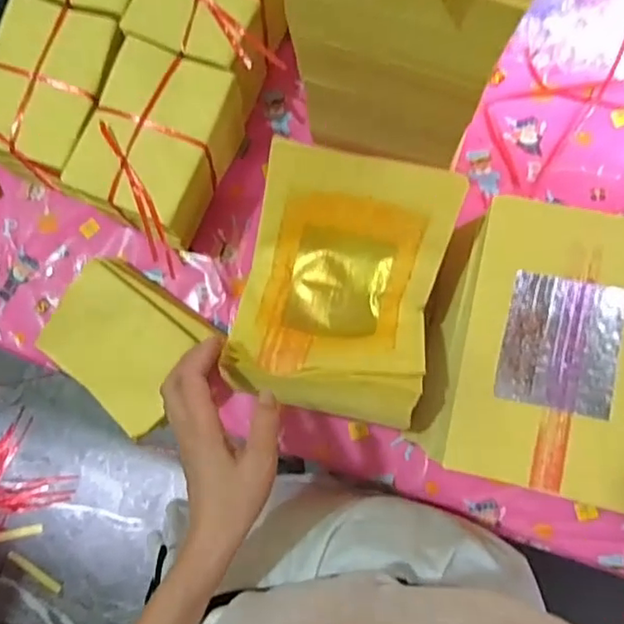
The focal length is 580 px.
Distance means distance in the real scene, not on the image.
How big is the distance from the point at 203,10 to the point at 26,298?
0.371 meters

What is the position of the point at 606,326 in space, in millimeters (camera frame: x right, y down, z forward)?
(232, 13, 489)

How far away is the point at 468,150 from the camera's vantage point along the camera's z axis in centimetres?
68.8

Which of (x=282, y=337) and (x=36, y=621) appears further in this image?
(x=36, y=621)

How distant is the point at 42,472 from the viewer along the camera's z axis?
133.7 cm

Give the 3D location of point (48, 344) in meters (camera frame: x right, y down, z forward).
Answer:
(-0.274, 0.034, 0.574)

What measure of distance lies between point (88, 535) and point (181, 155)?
1098 millimetres

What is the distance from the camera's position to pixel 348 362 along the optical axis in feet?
1.507

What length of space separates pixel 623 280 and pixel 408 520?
0.858ft

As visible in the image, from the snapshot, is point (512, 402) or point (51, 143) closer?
point (512, 402)

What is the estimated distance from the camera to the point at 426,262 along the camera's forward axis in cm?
51.1

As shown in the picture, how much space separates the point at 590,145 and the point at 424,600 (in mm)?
561

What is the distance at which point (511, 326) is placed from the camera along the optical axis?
49.2 centimetres

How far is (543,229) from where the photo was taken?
1.634 ft

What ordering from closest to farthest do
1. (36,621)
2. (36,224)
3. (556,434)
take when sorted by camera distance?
(556,434), (36,224), (36,621)

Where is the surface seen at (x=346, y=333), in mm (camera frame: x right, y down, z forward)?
(27, 19, 501)

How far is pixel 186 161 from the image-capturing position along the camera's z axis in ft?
1.785

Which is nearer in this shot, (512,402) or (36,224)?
(512,402)

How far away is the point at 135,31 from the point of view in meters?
0.568

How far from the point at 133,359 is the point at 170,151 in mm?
204

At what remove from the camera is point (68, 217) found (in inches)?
26.40

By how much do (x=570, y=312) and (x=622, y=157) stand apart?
0.291 meters

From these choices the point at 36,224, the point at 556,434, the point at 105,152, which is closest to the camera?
the point at 556,434
